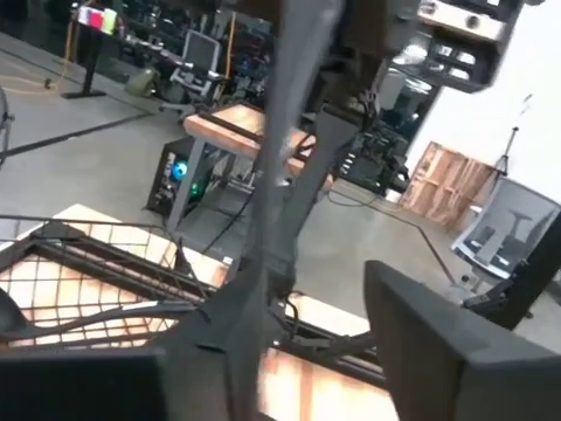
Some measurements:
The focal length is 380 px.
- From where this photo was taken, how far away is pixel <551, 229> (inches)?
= 21.2
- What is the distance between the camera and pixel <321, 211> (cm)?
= 400.9
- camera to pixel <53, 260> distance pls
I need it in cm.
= 60.5
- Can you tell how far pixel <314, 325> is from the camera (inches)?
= 27.2
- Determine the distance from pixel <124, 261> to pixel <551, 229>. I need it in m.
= 0.670
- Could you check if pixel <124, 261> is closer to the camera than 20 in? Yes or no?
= No.
